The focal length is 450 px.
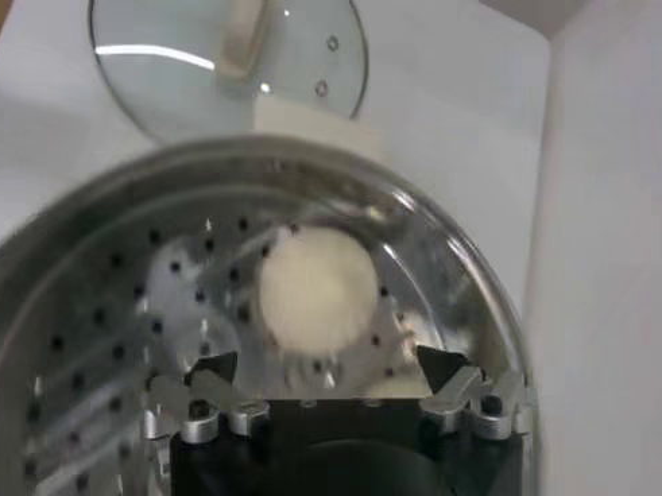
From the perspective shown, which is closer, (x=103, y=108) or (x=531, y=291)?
(x=103, y=108)

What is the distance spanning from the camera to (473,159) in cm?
54.4

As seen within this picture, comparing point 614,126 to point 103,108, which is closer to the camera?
point 103,108

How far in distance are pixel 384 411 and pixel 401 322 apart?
0.453ft

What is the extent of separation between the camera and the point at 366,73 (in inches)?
20.34

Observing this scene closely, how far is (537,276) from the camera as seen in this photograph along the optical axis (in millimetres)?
541

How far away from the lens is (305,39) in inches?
19.56

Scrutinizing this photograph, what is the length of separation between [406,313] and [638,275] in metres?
0.28

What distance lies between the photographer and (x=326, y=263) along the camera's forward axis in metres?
0.27

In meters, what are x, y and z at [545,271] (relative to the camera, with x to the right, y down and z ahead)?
(0.253, 0.028, 0.536)

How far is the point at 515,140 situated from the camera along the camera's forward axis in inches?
22.50

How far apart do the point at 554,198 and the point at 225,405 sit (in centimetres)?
52.4

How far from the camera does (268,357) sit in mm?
276

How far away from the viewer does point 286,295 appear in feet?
0.86

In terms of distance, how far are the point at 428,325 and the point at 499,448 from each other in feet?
0.50

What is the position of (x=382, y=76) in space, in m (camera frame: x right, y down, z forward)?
(0.059, -0.199, 0.520)

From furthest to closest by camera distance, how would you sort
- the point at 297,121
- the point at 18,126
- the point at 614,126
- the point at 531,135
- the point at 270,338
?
the point at 531,135, the point at 614,126, the point at 18,126, the point at 270,338, the point at 297,121

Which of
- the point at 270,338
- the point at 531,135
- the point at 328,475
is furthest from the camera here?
the point at 531,135

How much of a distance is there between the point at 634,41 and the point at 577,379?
385mm

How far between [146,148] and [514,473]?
1.309 ft

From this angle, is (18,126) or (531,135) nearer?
(18,126)

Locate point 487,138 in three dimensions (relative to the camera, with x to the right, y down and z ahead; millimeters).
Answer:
(192, -135, 557)

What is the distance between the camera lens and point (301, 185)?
0.862 feet
